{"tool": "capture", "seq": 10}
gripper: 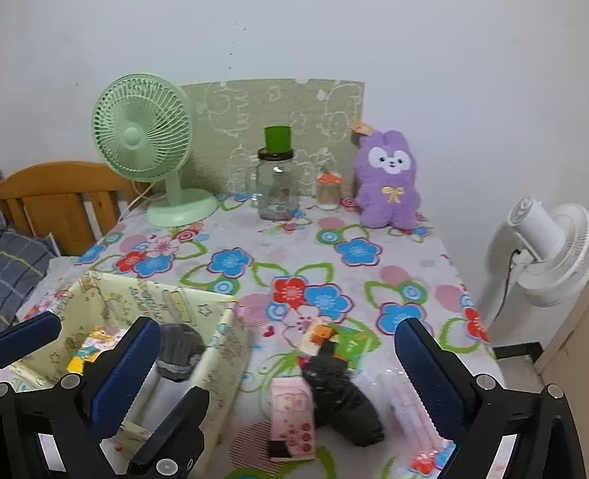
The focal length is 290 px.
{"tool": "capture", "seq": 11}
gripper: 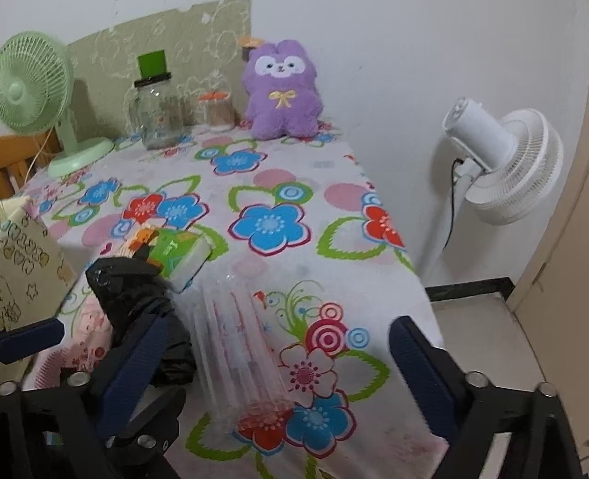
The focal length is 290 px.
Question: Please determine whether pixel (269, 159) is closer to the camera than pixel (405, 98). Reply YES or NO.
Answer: YES

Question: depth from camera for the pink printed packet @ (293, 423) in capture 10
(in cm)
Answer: 23.3 cm

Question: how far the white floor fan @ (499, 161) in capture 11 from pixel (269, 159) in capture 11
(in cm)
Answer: 47.0 cm

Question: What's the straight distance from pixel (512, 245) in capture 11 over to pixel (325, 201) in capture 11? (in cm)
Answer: 103.0 cm

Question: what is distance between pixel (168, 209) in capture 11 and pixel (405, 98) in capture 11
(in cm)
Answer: 57.3 cm

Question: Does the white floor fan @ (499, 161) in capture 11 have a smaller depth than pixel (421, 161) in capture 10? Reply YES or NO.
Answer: YES

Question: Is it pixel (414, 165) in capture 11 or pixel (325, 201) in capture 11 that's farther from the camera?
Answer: Pixel (414, 165) in capture 11

